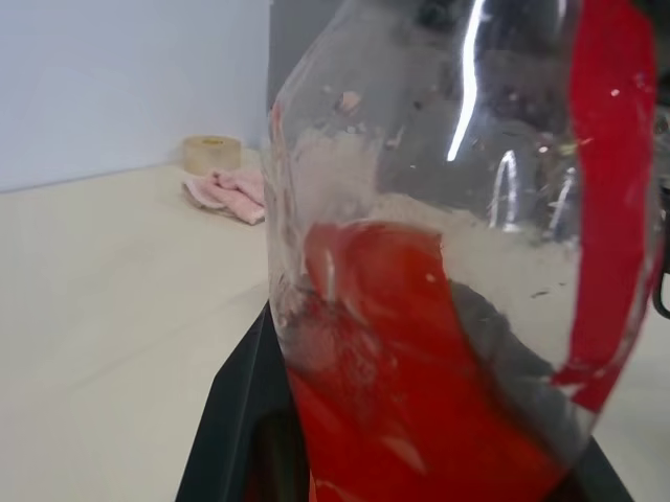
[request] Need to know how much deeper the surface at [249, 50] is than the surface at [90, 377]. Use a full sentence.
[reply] Along the optical axis, the surface at [249, 50] lies beyond the surface at [90, 377] by 49.8 cm.
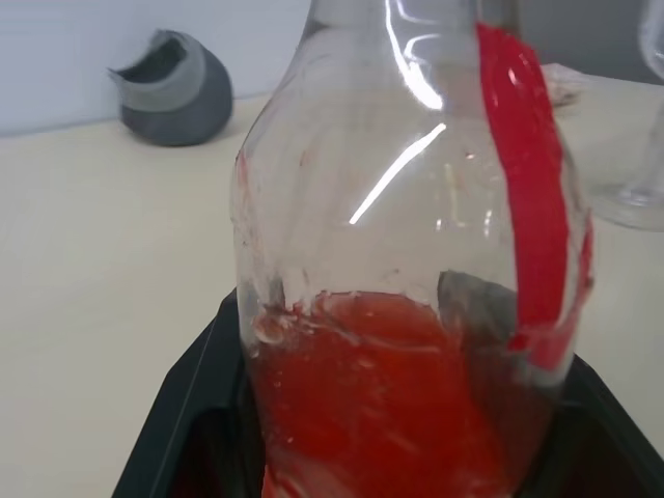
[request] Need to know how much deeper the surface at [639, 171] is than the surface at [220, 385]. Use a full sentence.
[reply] Along the optical axis, the surface at [639, 171] lies beyond the surface at [220, 385] by 23.0 cm.
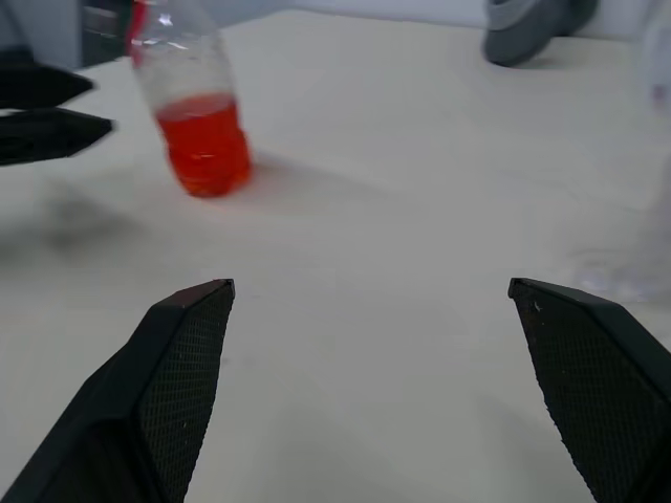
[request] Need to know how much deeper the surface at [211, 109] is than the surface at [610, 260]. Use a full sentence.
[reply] Along the optical axis, the surface at [211, 109] lies beyond the surface at [610, 260] by 5.7 cm.
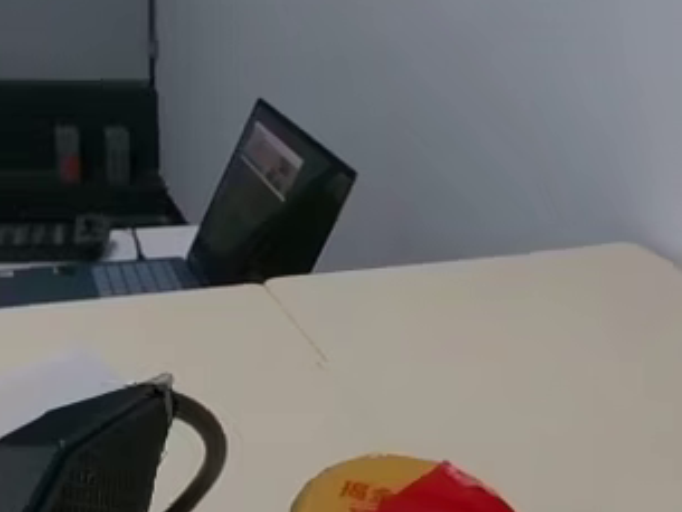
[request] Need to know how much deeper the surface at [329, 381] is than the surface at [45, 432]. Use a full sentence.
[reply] Along the optical axis, the surface at [329, 381] lies beyond the surface at [45, 432] by 48.9 cm.
